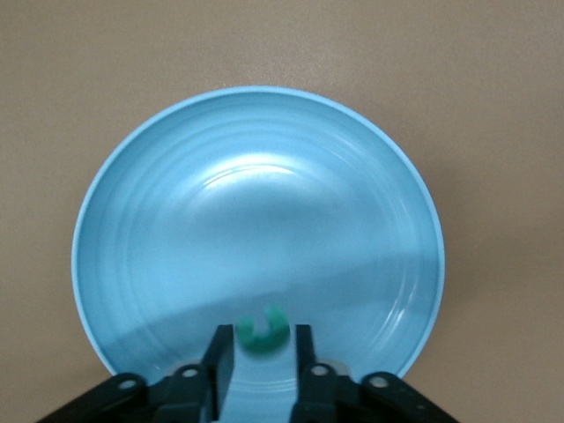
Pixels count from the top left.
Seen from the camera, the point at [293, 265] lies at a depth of 7.8 in.
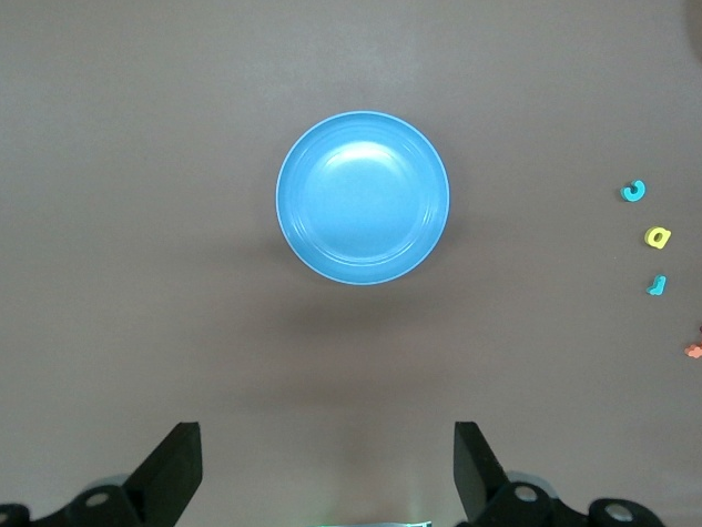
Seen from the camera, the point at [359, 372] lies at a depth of 22.5 in.
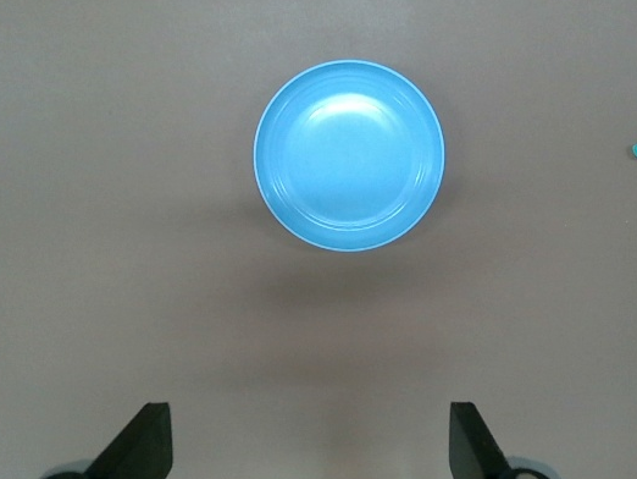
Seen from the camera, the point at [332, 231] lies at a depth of 20.4 in.
